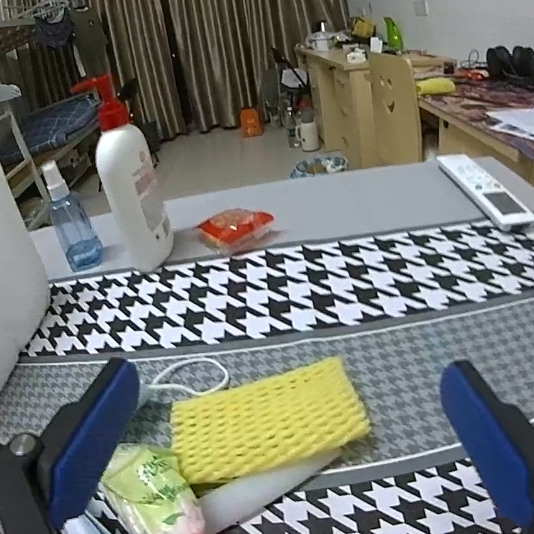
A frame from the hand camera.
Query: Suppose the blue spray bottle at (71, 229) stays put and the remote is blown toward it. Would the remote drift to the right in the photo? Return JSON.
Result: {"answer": "no"}
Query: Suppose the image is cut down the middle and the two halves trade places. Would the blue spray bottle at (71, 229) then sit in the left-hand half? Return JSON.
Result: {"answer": "no"}
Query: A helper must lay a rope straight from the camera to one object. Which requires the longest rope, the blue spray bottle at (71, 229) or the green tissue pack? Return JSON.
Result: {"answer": "the blue spray bottle"}
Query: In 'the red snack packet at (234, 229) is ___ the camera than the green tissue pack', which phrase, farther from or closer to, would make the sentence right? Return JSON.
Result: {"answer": "farther from"}
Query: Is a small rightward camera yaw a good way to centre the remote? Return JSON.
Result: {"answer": "yes"}
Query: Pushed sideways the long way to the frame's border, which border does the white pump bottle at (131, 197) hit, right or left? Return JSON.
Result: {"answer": "right"}
